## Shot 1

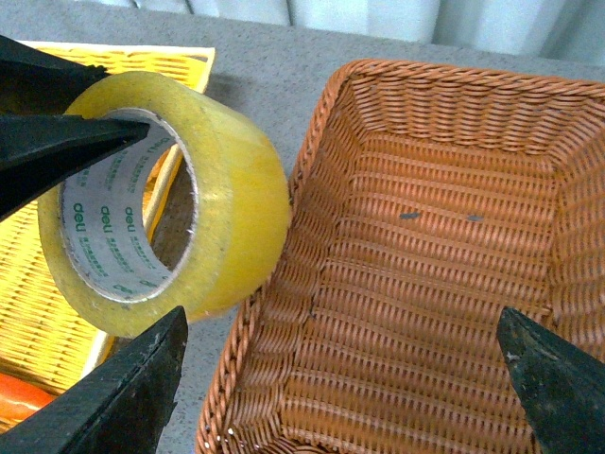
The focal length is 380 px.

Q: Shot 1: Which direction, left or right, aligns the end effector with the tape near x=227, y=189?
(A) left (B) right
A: (A)
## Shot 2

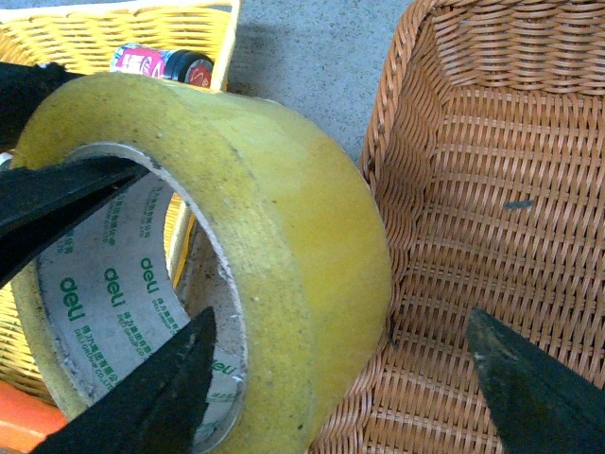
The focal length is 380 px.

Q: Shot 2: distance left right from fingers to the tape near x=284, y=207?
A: left: 1.1 cm
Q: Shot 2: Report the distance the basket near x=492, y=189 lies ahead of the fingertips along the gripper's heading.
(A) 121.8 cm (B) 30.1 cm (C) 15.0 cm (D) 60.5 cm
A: (C)
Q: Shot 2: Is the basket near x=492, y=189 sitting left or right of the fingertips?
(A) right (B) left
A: (A)
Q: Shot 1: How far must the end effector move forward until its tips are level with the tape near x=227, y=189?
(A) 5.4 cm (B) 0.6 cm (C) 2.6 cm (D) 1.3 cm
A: (A)
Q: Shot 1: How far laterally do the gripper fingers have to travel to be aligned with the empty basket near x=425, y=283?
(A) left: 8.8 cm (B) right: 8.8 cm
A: (B)
